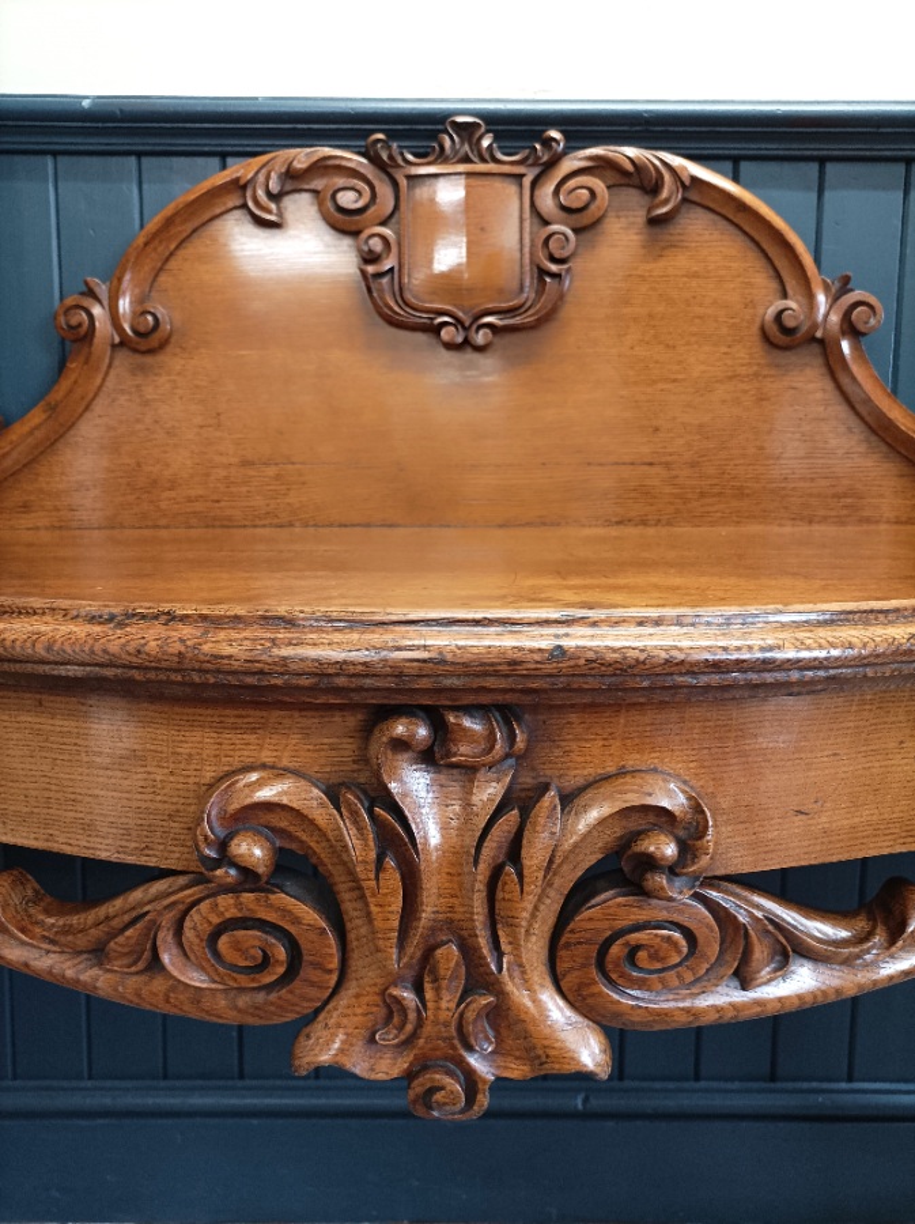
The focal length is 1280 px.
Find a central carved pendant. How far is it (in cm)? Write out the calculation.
Location: (456, 899)
Edges: (297, 1042), (704, 809)
Span in pixels = sqrt((704 - 297)^2 + (1042 - 809)^2) = 469 px
Real span ≈ 38.0 cm
Distance = focal length * real span / span in pixels = 1280 * 38.0 / 469 = 103.7 cm
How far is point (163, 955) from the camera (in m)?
1.089
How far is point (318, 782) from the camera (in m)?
1.033
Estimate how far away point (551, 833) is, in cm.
102.4
